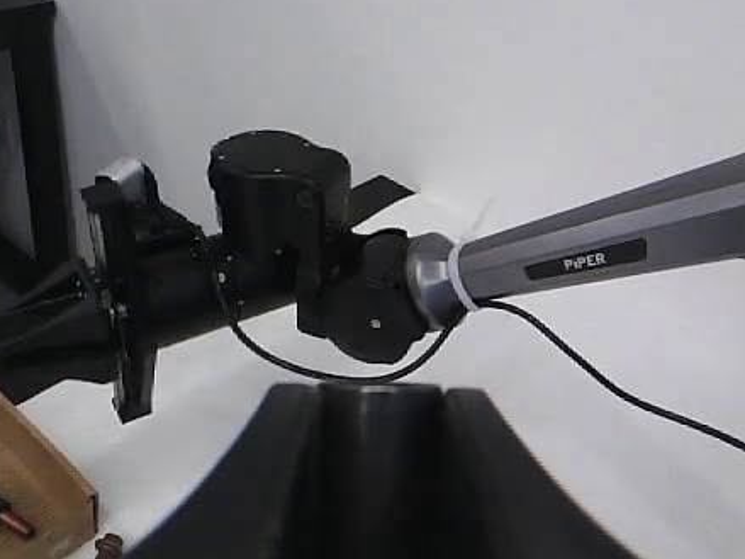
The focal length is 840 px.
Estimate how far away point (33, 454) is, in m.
0.634
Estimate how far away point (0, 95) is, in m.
1.628
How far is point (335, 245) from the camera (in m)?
0.501
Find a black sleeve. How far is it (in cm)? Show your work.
Pixel: (370, 536)
Endpoints: (315, 521), (439, 522)
Span in the image = sqrt((439 - 315)^2 + (522 - 521)^2) = 124 px
Actual span ≈ 1.6 cm
Depth = focal length * actual span / span in the image = 840 * 1.6 / 124 = 10.8 cm
